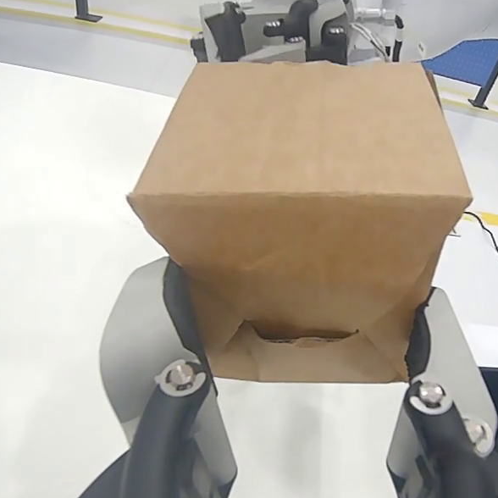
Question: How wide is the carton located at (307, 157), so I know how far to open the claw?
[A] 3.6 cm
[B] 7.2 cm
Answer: B

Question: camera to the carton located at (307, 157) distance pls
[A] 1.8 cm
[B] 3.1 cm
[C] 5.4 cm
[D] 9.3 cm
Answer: D

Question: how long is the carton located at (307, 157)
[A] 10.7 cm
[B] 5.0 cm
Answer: A

